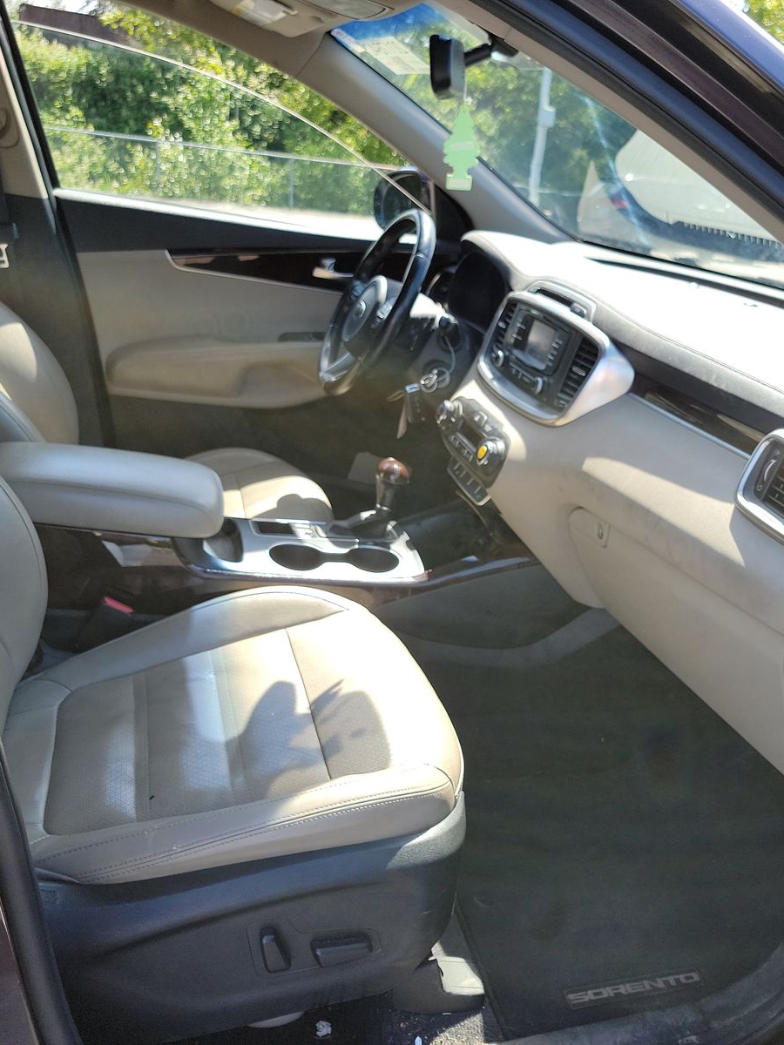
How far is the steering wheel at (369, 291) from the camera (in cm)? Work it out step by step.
Edge pixels: (428, 214), (327, 393)
Real span ~ 37.1 cm
Apparent span = sqrt((428 - 327)**2 + (393 - 214)**2) = 206 px
Focal length ~ 970 px
Depth = focal length * real span / apparent span = 970 * 37.1 / 206 = 174.7 cm
